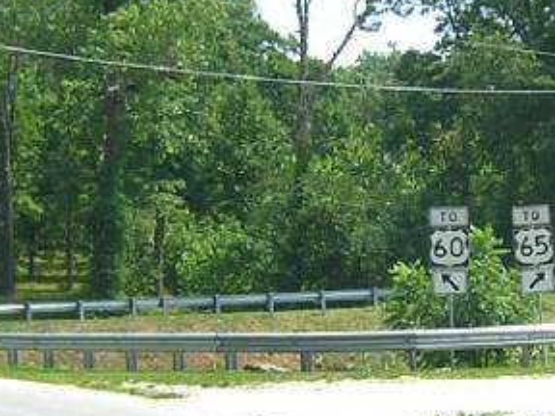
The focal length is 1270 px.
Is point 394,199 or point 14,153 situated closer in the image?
point 394,199

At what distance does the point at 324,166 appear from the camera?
5358 centimetres

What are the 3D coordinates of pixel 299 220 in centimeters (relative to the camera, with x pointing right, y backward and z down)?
(89, -5087, 50)

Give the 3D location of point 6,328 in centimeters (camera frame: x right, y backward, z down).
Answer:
(-776, -3817, 348)

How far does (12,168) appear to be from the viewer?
2534 inches

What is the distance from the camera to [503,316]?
1021 inches

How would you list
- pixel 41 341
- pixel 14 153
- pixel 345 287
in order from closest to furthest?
pixel 41 341, pixel 345 287, pixel 14 153

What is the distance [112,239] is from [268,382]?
2948 cm

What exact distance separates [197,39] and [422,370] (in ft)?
91.9

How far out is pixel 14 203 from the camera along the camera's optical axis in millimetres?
64934

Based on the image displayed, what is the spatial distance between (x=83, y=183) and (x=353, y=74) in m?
23.7

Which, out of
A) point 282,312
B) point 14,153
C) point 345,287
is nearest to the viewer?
point 282,312

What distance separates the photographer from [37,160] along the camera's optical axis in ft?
211

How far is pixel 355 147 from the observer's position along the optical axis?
58433 millimetres

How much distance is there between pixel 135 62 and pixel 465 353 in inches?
1005

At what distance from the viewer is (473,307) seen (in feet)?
85.0

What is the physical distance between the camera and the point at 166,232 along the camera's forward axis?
5846 centimetres

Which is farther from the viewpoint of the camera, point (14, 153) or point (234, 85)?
point (14, 153)

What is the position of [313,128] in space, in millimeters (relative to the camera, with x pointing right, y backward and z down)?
(1953, -69644, -4363)

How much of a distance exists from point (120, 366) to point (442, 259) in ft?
35.5

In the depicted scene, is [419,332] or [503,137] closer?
[419,332]

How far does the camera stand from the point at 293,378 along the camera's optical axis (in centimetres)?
2203

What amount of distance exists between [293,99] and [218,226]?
10.5 metres
